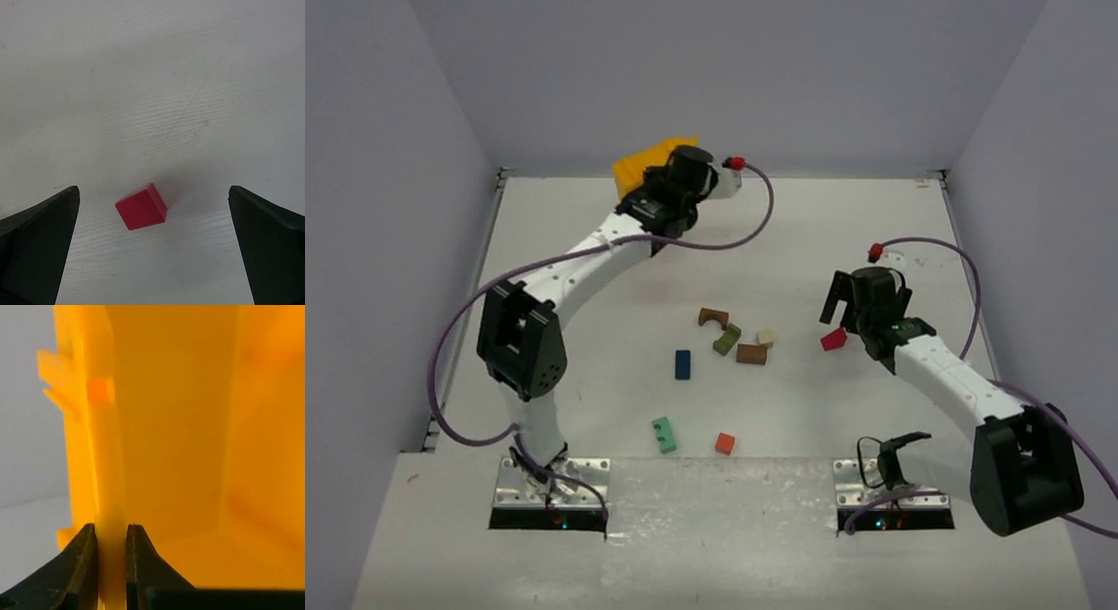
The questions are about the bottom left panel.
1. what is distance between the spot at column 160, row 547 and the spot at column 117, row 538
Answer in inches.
Looks like 5.4 in.
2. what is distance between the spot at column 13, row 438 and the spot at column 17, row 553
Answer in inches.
Looks like 8.0 in.
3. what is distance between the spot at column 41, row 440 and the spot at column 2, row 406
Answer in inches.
Looks like 3.7 in.
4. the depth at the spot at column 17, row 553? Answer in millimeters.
I'd say 640 mm.
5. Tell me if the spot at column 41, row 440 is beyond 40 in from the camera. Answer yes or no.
No.
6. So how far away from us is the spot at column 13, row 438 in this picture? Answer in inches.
The spot at column 13, row 438 sits about 25.0 in away.
